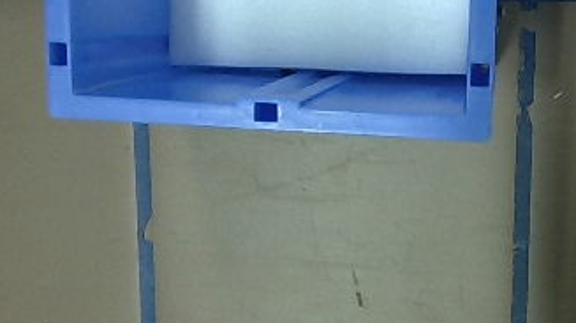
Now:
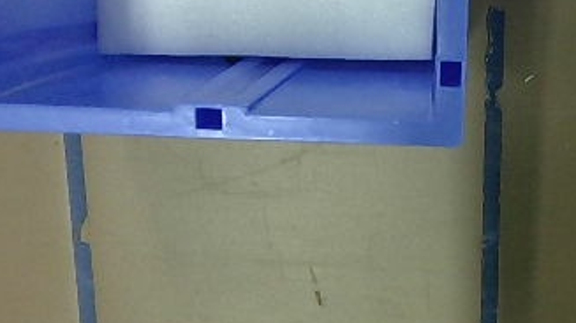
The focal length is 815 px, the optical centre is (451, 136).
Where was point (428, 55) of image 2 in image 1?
[463, 67]
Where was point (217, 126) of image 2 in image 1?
[273, 118]
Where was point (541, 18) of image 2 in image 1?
[570, 38]
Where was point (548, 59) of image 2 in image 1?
out of view
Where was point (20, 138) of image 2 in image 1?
[95, 143]
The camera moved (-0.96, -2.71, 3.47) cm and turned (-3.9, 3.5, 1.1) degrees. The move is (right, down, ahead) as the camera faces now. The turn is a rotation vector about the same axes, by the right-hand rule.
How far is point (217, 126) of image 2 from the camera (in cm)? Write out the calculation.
Same point in image 1: (273, 118)
Lens distortion: small
With the camera's turn undone = (273, 118) rotated by (3.9, -3.5, -1.1) degrees = (218, 66)
Parallax in y = 66 - 126 = -60 px
Pixels from centre = 66 - 136 = -70 px
Depth = (focal length × move down - pixels from centre × move ahead) / parallax = (815 × (-2.71) - (-70) × 3.47) / (-60) = (-2208.65 - (-242.9)) / (-60) = -1965.75 / (-60) = 32.8 cm
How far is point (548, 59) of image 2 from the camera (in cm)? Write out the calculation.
Same point in image 1: out of view, so can't triangulate
Depth ≈ 45.8 cm
